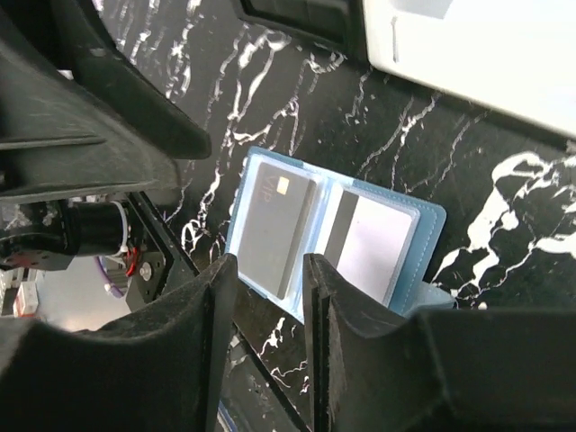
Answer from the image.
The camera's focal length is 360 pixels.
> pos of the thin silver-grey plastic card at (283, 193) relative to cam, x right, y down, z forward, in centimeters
-0.4, -1.8, 24.5
